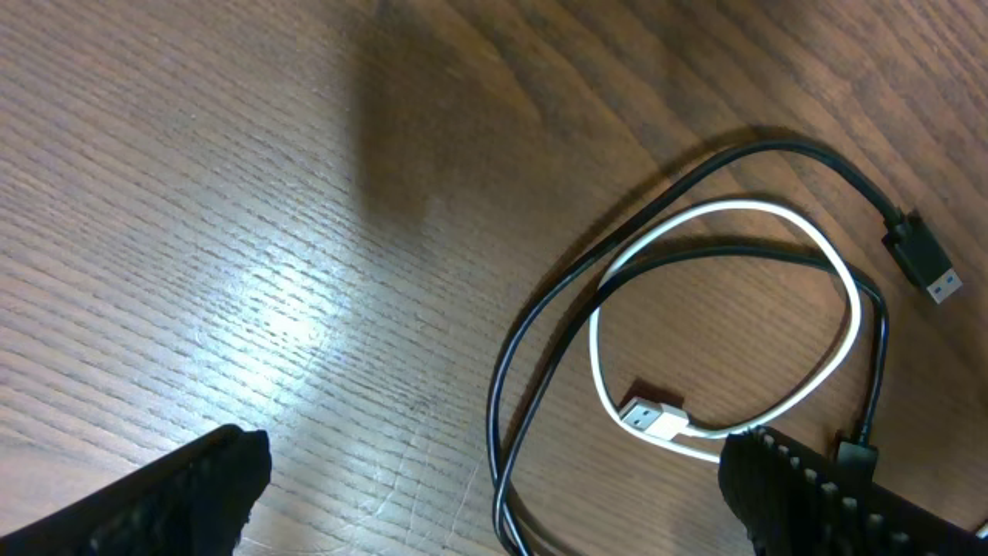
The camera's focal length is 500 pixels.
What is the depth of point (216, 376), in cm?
17.5
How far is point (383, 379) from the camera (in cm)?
18.5
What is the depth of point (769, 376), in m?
0.209
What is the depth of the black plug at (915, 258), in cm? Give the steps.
Real size ≈ 1.8 cm
Opposite edges: (902, 268), (939, 243)
Size in pixels = √((939 - 902)² + (268 - 243)²) = 45 px
Depth = focal length × real size / size in pixels = 500 × 1.8 / 45 = 20.0 cm
